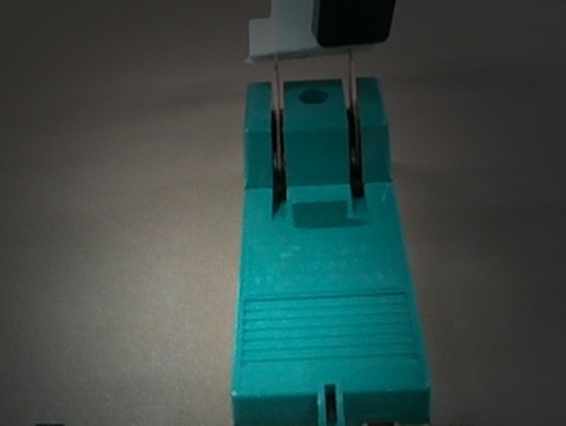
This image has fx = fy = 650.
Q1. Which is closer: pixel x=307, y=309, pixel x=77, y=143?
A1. Pixel x=307, y=309

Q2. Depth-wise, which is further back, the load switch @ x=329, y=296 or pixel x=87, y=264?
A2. Pixel x=87, y=264

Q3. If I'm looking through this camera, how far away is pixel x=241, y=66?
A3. 31.1 cm

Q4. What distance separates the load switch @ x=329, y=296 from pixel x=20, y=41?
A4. 26.7 cm

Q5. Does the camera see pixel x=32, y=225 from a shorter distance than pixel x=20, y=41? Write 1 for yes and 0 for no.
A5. 1

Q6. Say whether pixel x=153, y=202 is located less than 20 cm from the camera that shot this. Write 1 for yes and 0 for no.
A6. 0

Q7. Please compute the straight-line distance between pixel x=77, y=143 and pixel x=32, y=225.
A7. 5.0 cm

